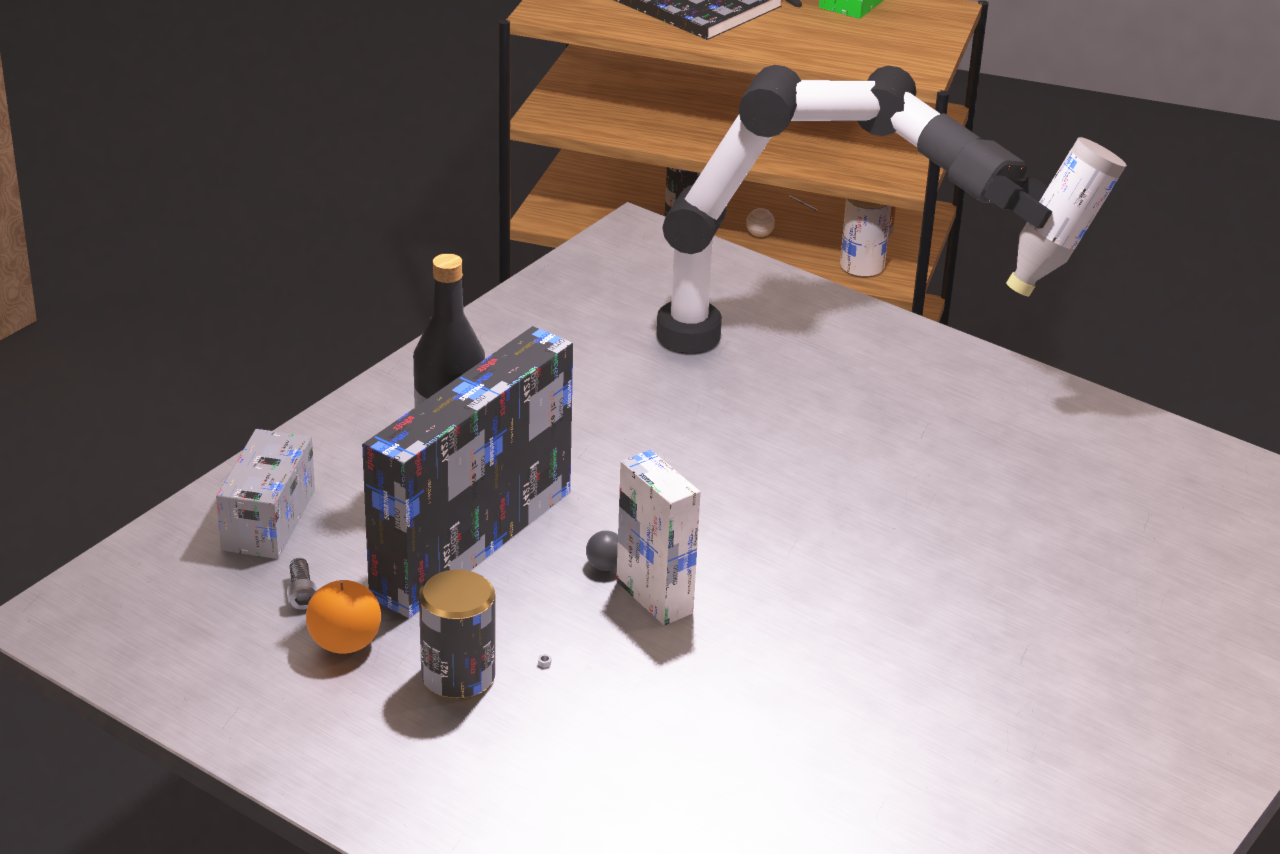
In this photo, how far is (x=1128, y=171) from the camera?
4837 millimetres

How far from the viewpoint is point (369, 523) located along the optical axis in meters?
2.368

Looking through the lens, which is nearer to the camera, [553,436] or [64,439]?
[553,436]

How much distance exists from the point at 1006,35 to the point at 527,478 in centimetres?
293.0

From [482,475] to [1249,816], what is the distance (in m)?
0.833

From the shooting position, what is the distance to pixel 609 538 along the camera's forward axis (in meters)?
2.457

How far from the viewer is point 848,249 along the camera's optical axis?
3.415 m

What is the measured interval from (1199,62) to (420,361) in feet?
9.964

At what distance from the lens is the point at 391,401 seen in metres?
2.727

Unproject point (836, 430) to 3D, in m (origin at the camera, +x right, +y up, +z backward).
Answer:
(0.228, -0.004, -2.708)

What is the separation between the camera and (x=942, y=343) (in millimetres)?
2869

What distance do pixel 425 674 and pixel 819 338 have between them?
0.794m

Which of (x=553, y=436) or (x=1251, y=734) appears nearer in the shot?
(x=1251, y=734)

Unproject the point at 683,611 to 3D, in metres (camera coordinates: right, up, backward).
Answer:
(0.045, -0.191, -2.414)

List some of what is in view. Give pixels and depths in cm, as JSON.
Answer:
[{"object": "box", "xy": [266, 493], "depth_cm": 245.0}]

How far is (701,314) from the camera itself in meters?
2.820

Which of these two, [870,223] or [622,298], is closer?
[622,298]

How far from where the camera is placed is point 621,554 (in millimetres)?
2435
